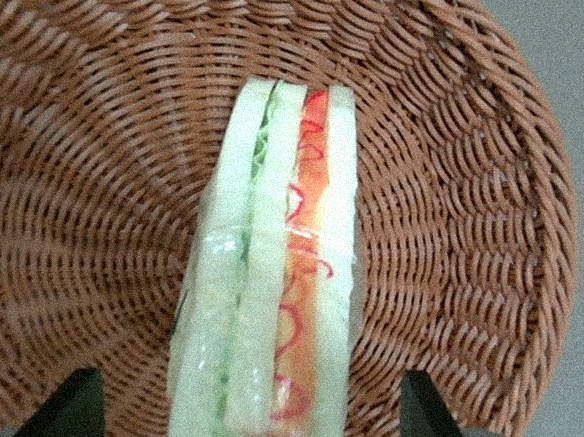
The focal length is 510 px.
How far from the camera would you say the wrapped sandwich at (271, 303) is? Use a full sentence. The depth at the wrapped sandwich at (271, 303) is 153 millimeters.
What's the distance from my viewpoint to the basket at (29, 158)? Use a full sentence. The distance from the camera to the basket at (29, 158) comes out to 228 millimeters.
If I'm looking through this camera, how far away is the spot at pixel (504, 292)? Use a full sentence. Relative to the camera, the spot at pixel (504, 292) sits at a depth of 226 millimeters.
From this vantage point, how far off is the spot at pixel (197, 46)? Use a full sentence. The z-distance from the camera to the spot at pixel (197, 46) is 226 millimeters.
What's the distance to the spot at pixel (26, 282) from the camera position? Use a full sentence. Relative to the camera, the spot at pixel (26, 282) sits at a depth of 235 millimeters.
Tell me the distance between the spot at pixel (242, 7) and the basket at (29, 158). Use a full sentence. Between the spot at pixel (242, 7) and the basket at (29, 158), the distance is 117 millimeters.
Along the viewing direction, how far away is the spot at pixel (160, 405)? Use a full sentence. The z-distance from the camera to the spot at pixel (160, 405) is 251 millimeters.
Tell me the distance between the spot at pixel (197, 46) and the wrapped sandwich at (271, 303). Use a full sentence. Measured point to point, the spot at pixel (197, 46) and the wrapped sandwich at (271, 303) are 131 millimeters apart.
